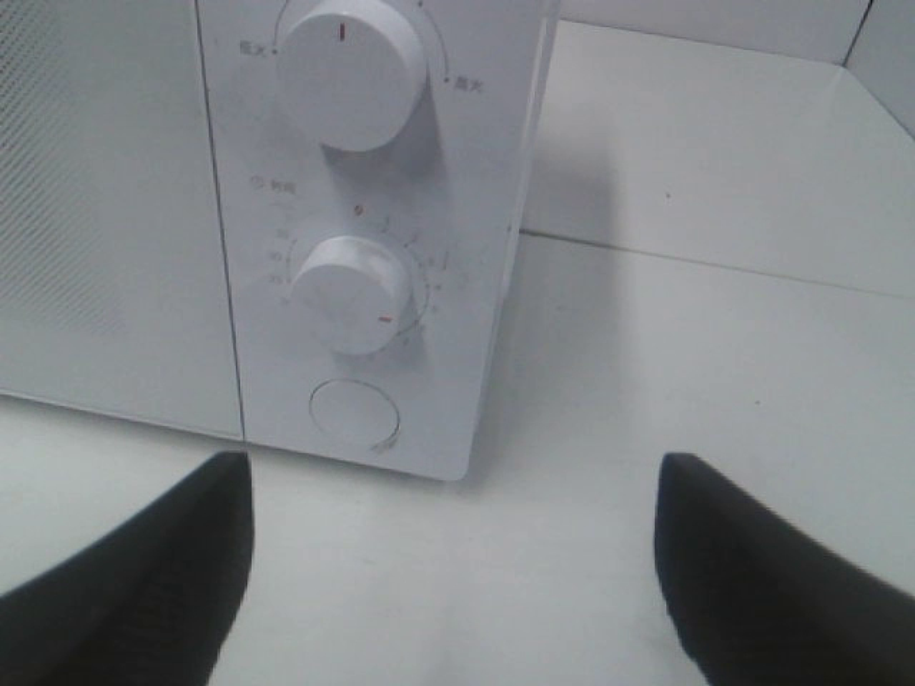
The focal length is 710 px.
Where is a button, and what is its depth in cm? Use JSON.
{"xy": [353, 415], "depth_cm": 27.5}
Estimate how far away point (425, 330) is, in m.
0.246
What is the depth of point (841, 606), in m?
0.076
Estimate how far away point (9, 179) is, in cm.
24.0
